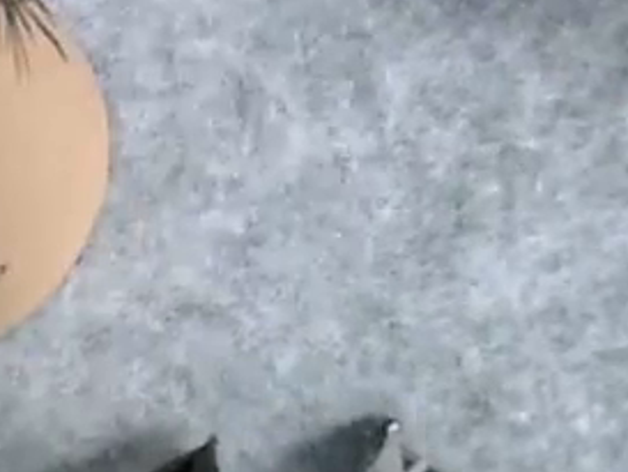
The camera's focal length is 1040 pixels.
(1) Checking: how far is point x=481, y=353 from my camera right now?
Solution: 0.122 m
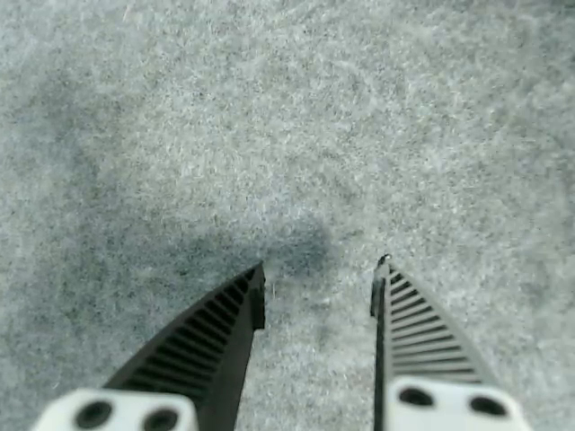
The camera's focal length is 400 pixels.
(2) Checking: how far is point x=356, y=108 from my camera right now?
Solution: 0.151 m
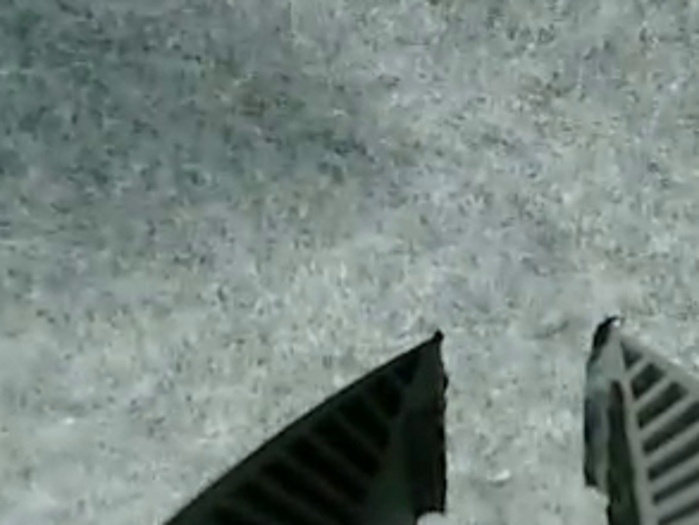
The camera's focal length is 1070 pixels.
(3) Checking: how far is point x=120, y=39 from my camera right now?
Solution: 0.164 m
